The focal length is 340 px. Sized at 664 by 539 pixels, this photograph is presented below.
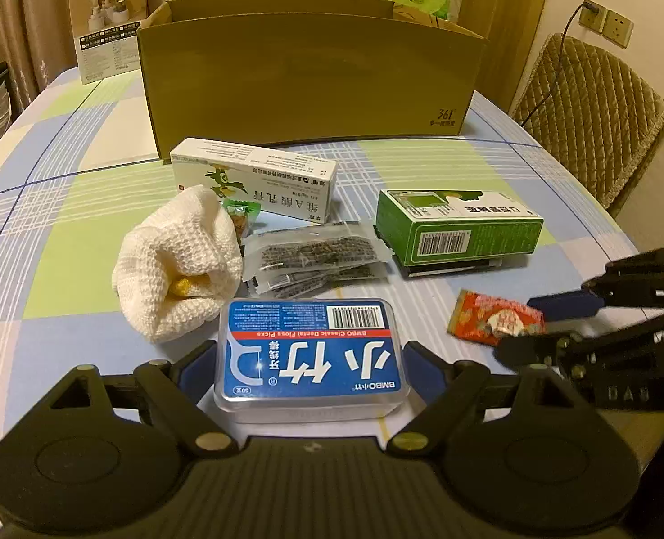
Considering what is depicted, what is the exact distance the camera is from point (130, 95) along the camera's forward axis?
0.364 metres

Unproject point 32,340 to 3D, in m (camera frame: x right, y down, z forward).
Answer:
(-0.188, 0.047, 0.146)

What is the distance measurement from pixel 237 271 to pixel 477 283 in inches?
6.34

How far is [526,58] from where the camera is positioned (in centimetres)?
76.3

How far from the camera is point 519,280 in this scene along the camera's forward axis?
230 mm

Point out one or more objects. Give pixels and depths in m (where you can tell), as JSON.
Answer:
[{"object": "white knitted cloth", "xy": [178, 262], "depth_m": 0.147}, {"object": "checked worktop", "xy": [479, 167], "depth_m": 0.330}, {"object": "clear floss-pick case", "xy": [310, 354]}, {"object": "open cardboard box", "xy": [313, 82], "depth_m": 0.259}, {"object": "green carton", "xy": [461, 228], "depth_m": 0.196}, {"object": "white carton", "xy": [259, 183], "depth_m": 0.227}]

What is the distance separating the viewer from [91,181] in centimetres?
24.5

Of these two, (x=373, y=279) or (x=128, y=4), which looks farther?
(x=128, y=4)

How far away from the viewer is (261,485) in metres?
0.048

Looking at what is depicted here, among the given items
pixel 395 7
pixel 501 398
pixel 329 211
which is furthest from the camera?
pixel 395 7

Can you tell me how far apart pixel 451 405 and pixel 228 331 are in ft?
0.321

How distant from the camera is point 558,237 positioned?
10.77 inches

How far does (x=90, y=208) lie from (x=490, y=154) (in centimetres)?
42.1

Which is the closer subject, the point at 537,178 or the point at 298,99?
the point at 298,99

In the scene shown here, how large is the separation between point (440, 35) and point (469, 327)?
0.863 ft

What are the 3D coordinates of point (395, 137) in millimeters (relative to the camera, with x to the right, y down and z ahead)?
(70, -142, 341)

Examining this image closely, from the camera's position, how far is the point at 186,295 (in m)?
0.161

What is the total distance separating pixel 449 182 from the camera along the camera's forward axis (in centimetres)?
30.0
